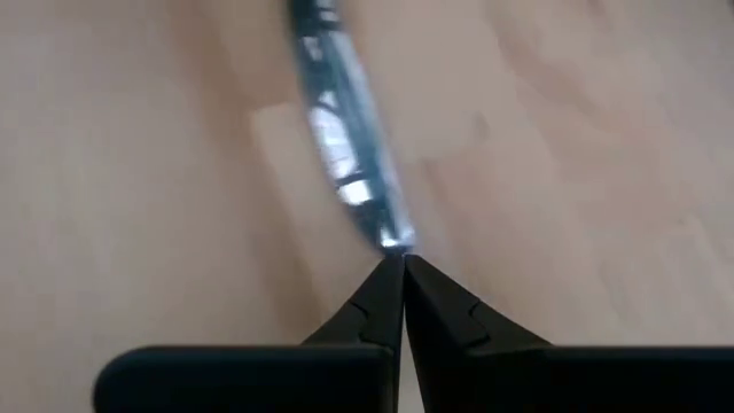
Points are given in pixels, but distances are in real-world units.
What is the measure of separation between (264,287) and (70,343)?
0.185 ft

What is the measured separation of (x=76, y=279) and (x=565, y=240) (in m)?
0.16

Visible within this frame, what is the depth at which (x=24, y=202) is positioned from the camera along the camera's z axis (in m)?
0.11

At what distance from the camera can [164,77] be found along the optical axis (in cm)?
11.7

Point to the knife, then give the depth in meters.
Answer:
(343, 149), 0.122 meters

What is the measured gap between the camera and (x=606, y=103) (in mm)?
135

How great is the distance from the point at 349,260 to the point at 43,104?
0.10m

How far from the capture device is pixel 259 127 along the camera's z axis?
0.12 metres

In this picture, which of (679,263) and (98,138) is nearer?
(98,138)

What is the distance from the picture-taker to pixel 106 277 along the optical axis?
0.357 ft

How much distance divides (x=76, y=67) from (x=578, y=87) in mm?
168

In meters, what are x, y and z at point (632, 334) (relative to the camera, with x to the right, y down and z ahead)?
(0.091, 0.043, 0.128)

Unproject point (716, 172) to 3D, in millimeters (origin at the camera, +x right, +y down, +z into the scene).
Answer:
(130, -14, 138)

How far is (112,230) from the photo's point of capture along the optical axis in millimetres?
110

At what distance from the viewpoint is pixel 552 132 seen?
0.13 m

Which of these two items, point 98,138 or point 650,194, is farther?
point 650,194

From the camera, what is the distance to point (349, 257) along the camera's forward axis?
0.389 ft
